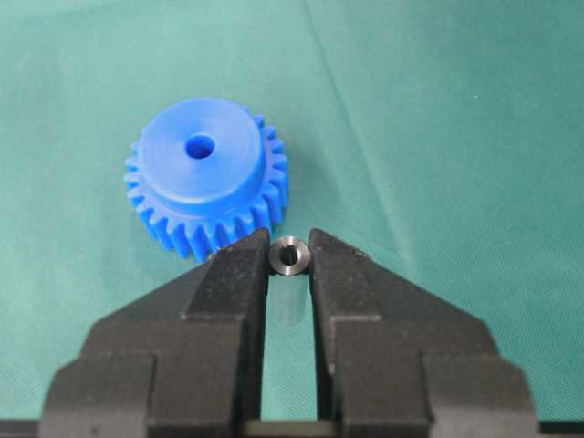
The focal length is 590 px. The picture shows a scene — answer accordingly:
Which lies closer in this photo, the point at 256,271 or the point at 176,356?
the point at 176,356

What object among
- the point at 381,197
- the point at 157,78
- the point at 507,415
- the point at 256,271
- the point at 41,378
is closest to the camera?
the point at 507,415

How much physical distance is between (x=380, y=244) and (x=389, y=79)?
0.347 ft

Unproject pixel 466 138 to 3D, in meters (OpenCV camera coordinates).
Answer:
(0.097, -0.048, 0.321)

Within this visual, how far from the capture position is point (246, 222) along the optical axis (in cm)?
27.1

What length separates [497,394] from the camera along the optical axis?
78mm

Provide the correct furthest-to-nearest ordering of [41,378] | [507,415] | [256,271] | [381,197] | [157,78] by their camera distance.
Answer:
[157,78] → [381,197] → [41,378] → [256,271] → [507,415]

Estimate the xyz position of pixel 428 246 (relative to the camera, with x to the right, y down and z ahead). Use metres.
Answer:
(0.069, 0.009, 0.293)

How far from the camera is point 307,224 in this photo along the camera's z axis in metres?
0.302

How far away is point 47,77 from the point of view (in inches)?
13.92

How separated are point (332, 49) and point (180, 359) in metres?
0.301

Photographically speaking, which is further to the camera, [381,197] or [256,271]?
[381,197]

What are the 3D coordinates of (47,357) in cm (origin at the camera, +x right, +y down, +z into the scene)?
(-11.2, 6.0, 27.6)

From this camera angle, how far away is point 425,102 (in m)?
0.334

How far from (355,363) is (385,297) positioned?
0.022 meters

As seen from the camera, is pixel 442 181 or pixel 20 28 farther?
pixel 20 28

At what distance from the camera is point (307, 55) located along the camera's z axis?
0.353 meters

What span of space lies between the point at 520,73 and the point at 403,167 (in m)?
0.095

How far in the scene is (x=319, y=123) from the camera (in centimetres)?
33.0

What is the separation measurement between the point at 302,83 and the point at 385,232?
0.346 feet

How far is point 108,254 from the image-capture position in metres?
0.299

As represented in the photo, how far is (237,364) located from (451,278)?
212 millimetres

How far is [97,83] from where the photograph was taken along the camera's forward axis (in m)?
0.350
